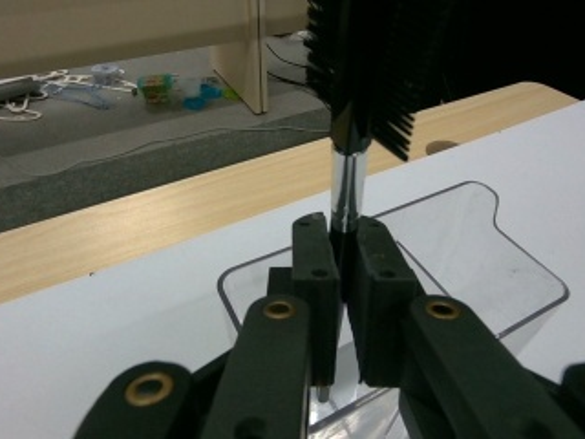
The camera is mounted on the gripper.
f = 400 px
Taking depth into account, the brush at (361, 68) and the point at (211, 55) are 204.4 cm apart.
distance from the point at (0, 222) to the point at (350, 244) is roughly 141.3 cm
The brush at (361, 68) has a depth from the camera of 7.7 cm.
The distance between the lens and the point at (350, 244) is 10.4 cm.
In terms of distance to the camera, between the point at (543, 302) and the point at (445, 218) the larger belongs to the point at (445, 218).
